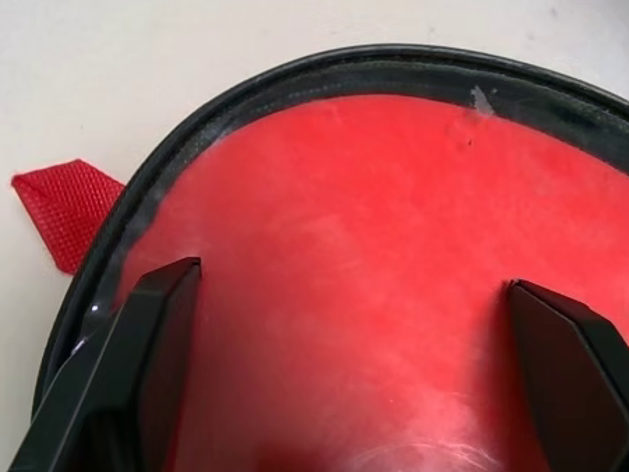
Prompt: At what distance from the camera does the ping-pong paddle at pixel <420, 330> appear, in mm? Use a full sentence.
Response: The camera sees the ping-pong paddle at pixel <420, 330> at a depth of 122 mm.

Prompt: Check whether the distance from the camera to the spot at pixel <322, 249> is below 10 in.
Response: yes

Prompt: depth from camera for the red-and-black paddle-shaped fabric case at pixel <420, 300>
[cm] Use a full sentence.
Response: The red-and-black paddle-shaped fabric case at pixel <420, 300> is at a depth of 12.5 cm.

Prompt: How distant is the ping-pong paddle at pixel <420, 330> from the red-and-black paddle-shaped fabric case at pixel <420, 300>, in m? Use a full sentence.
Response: Taking depth into account, the red-and-black paddle-shaped fabric case at pixel <420, 300> and the ping-pong paddle at pixel <420, 330> are 0.007 m apart.

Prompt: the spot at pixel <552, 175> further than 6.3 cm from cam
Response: yes

